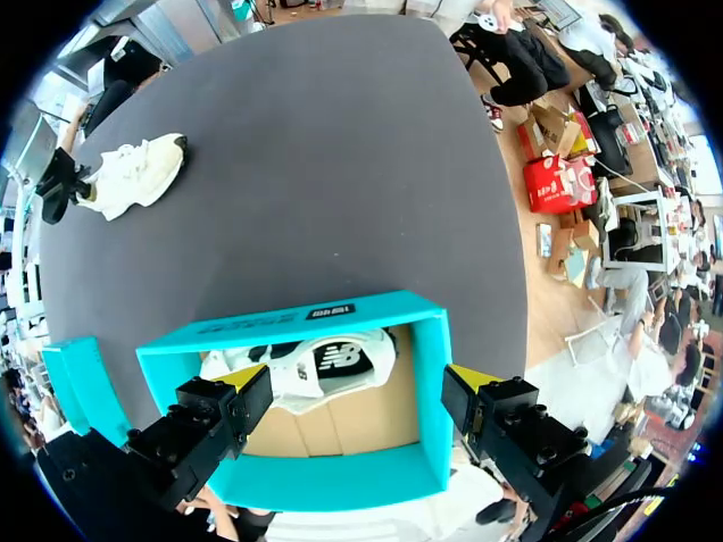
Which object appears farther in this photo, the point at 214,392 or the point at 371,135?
the point at 371,135

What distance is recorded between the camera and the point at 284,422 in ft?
1.12

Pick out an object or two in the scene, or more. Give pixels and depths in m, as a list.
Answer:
- shoebox (292, 327): 0.228 m

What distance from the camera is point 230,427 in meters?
0.06

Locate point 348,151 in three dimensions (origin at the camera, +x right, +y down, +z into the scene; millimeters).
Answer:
(-20, -183, 337)

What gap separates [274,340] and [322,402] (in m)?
0.10

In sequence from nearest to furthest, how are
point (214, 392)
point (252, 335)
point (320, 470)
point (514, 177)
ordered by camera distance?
point (214, 392) → point (252, 335) → point (320, 470) → point (514, 177)

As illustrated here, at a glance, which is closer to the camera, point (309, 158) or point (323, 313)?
point (323, 313)

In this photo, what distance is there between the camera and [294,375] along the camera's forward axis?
241 millimetres

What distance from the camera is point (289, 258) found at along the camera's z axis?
33.7cm

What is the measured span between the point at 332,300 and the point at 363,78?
39.2 cm

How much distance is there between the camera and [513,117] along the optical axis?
110.2 cm

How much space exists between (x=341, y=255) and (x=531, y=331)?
1435mm

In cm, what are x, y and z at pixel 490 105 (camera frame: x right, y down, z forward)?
(77.4, -100.0, 103.2)

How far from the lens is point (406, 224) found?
347mm

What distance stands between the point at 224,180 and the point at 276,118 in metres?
0.13

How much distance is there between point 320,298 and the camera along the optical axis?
0.34 meters

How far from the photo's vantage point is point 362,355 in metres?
0.30
